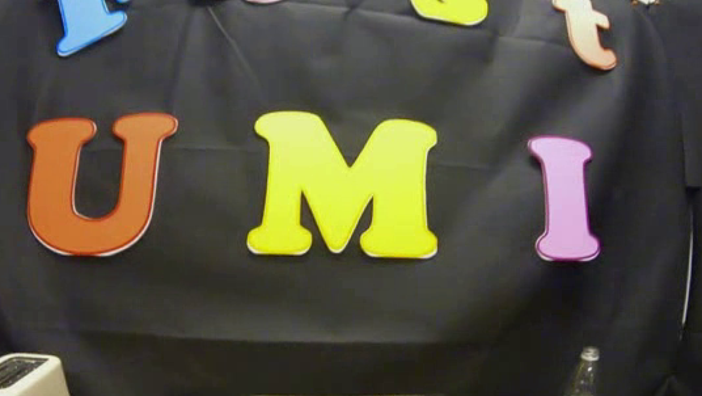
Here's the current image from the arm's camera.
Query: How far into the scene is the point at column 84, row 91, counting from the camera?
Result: 0.656 m
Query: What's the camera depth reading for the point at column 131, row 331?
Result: 0.601 m
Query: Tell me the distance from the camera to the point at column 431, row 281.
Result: 0.687 m
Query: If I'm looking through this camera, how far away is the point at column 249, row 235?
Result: 0.663 m
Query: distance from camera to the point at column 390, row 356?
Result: 0.652 m
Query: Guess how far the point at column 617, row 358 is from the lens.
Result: 0.687 m
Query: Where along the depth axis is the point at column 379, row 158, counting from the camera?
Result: 0.722 m
